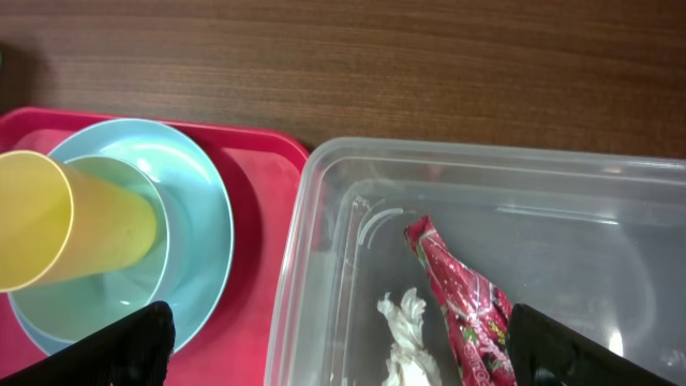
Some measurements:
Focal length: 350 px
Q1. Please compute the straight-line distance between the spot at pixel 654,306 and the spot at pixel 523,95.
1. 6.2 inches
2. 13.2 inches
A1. 1

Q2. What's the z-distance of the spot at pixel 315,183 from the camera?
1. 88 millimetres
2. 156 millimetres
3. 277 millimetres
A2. 2

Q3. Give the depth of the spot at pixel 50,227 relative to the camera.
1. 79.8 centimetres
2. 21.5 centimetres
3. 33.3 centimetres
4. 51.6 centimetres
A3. 2

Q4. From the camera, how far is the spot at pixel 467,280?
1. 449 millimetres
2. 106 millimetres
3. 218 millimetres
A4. 3

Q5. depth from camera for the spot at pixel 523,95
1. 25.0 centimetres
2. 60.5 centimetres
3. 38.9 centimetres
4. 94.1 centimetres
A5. 1

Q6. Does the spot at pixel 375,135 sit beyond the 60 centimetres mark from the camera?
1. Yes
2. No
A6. 2

